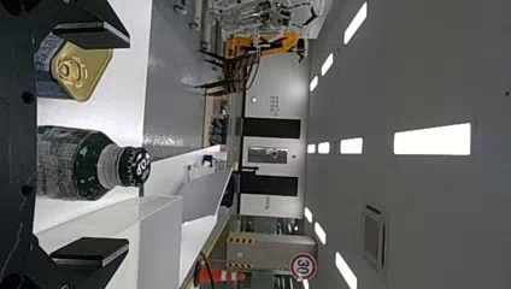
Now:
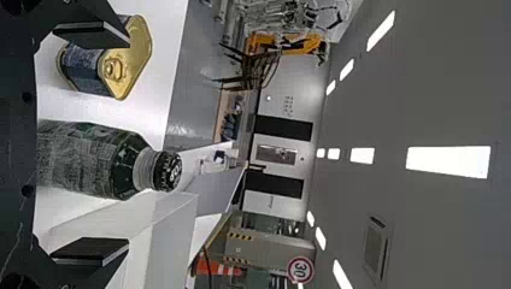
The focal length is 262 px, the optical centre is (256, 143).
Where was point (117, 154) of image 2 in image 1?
[78, 153]
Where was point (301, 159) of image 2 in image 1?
[293, 157]
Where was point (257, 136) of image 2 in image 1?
[246, 139]
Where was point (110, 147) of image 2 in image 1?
[70, 146]
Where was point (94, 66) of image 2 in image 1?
[48, 68]
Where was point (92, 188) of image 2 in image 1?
[56, 190]
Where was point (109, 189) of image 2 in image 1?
[73, 189]
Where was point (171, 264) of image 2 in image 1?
[162, 269]
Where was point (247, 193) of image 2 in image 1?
[243, 196]
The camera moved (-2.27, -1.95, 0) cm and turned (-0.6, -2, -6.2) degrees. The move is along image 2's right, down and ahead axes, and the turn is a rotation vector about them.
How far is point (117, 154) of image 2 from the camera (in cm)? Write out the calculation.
Match in image 1: (78, 153)
Lens distortion: small
With the camera's turn undone = (78, 153) rotated by (0.6, 2, 6.2) degrees = (91, 132)
Shift in x = 91 - 117 = -26 px
Pixels from centre = 91 - 256 = -165 px
Depth = (focal length × move right - pixels from centre × move ahead) / shift = (262 × (-2.27) - (-165) × 0) / (-26) = (-594.74 - 0) / (-26) = -594.74 / (-26) = 22.9 cm
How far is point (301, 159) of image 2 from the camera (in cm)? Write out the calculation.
Match in image 1: (293, 157)
Lens distortion: small
With the camera's turn undone = (293, 157) rotated by (0.6, 2, 6.2) degrees = (301, 159)
Shift in x = 301 - 301 = 0 px, too small to triangulate
Estimated depth ≈ 759.1 cm
